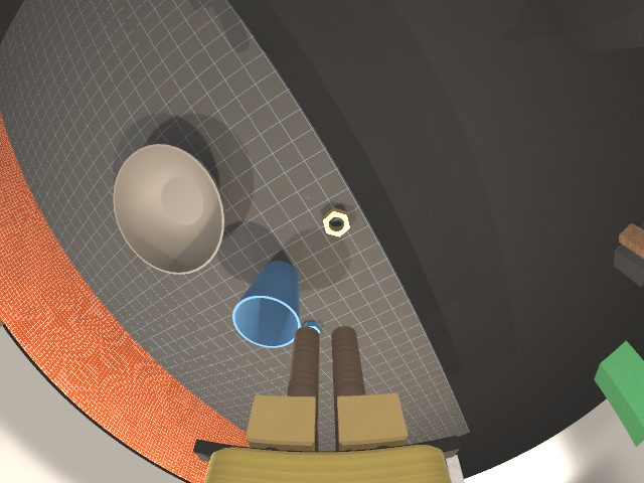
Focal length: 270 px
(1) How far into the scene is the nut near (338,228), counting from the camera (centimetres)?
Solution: 37 centimetres
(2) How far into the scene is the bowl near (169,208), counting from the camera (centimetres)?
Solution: 37 centimetres
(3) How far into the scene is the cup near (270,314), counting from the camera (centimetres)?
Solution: 38 centimetres
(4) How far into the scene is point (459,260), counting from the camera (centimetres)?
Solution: 108 centimetres
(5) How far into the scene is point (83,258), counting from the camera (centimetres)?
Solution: 42 centimetres
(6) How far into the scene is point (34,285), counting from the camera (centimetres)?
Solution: 37 centimetres
